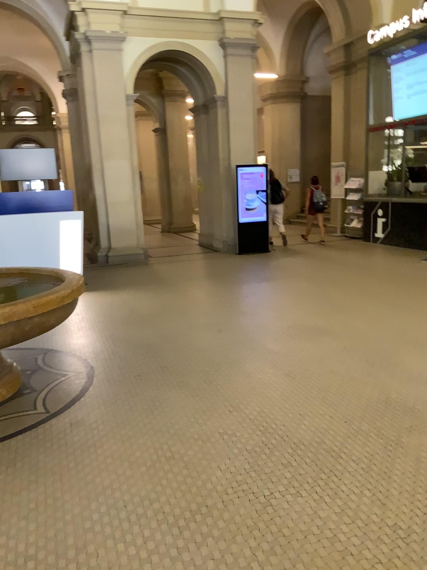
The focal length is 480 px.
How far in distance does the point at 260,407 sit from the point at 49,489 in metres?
1.37

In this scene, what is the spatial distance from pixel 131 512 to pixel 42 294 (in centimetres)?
152

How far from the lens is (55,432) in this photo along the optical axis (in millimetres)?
2943

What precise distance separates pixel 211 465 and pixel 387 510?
88 cm

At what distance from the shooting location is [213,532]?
2031mm

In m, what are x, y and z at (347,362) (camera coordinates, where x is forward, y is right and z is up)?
(3.81, 1.06, -0.64)

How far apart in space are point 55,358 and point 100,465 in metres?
1.77

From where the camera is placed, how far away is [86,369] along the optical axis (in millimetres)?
3869

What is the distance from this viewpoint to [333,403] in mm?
3141

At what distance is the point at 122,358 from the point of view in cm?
410

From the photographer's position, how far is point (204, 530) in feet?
6.72

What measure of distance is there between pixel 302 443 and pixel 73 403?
162 centimetres

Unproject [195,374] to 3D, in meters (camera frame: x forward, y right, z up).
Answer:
(3.72, -0.15, -0.71)

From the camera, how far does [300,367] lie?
12.3 ft

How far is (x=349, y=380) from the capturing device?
11.4 feet

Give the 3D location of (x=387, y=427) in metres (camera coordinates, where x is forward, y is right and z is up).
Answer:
(2.81, 1.02, -0.85)

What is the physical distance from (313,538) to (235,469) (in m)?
0.58

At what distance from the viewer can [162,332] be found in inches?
187
